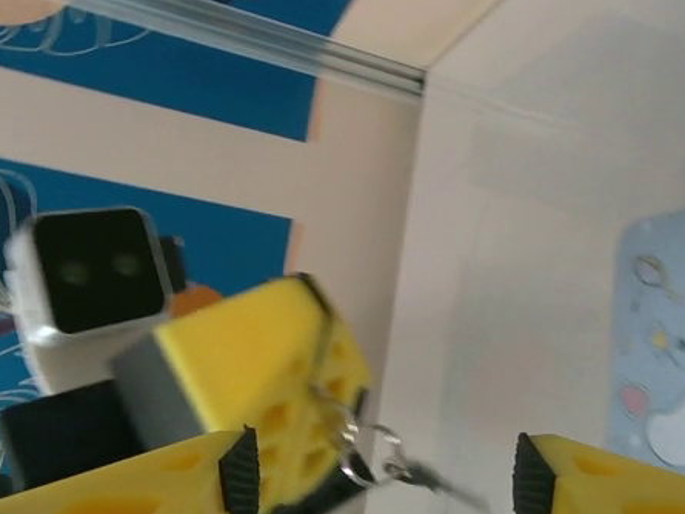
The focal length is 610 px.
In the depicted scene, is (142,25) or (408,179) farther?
(408,179)

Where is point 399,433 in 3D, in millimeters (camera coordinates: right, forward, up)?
(63, 662, -192)

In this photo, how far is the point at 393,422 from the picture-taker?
0.681 metres

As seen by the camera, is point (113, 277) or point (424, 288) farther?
point (424, 288)

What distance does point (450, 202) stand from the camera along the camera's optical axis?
651 mm

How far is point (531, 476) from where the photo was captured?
8.4 cm

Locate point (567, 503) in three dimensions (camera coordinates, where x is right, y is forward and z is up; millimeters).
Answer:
(26, 69, -29)

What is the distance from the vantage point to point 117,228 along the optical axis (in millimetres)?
217

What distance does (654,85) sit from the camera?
1.228ft

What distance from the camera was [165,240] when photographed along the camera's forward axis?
9.02 inches

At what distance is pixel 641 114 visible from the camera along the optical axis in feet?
1.254

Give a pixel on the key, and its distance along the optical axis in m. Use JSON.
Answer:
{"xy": [441, 485], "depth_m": 0.546}

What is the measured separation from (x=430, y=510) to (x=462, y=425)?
9.5 cm

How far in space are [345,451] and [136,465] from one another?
10.0cm

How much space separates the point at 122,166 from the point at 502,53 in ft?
1.542

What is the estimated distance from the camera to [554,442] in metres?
0.084

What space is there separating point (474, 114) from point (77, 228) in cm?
50.1

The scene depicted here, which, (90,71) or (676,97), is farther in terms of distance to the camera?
(90,71)
